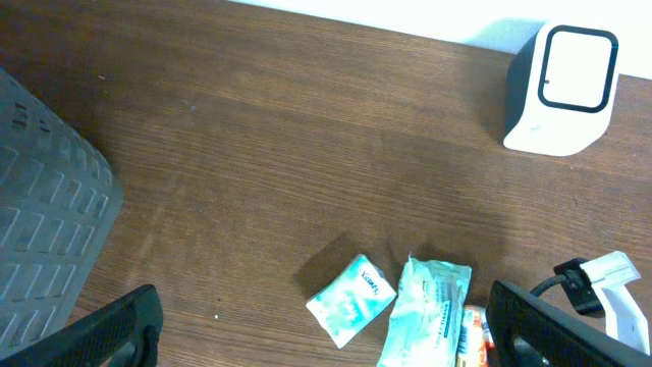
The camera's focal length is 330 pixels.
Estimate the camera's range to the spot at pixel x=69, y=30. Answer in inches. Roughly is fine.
Approx. 17 inches.
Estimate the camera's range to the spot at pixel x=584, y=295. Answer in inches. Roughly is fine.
Approx. 10 inches.
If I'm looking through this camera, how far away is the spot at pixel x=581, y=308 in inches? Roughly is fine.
Approx. 10 inches.
